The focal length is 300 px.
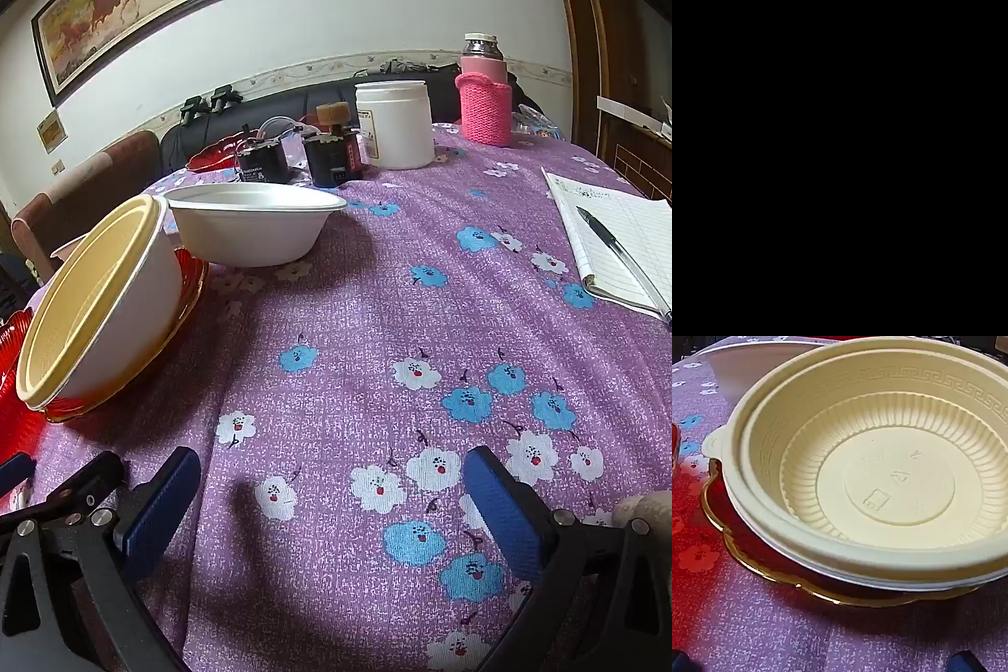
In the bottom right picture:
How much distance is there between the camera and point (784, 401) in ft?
0.487

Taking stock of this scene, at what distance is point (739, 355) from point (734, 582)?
0.148 metres

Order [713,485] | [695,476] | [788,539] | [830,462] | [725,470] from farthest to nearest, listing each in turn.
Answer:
[695,476], [830,462], [713,485], [725,470], [788,539]

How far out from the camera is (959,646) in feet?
0.359

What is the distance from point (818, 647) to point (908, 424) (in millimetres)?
130

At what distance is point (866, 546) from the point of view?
0.079m

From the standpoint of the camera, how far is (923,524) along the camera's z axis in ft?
0.466

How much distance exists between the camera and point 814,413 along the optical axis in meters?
0.165

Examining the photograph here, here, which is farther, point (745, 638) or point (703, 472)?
point (703, 472)

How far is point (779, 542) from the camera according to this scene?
8.7 cm

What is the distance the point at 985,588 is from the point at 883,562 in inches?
3.36

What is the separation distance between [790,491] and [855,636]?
0.237ft

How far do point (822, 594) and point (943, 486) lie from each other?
9.0 centimetres

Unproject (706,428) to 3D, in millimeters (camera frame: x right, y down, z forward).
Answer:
(-110, -68, 235)

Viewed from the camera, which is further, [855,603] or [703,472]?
[703,472]

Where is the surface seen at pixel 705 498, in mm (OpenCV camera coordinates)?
(-61, -4, 130)

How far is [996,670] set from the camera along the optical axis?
101 millimetres

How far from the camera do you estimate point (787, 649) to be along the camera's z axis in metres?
0.106

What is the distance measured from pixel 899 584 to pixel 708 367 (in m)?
0.415

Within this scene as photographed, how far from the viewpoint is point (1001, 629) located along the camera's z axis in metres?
0.116

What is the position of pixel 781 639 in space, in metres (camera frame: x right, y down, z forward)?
(-0.023, 0.053, 0.109)

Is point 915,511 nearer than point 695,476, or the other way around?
point 915,511

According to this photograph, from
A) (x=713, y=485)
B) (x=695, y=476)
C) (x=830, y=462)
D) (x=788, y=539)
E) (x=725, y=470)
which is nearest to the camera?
(x=788, y=539)
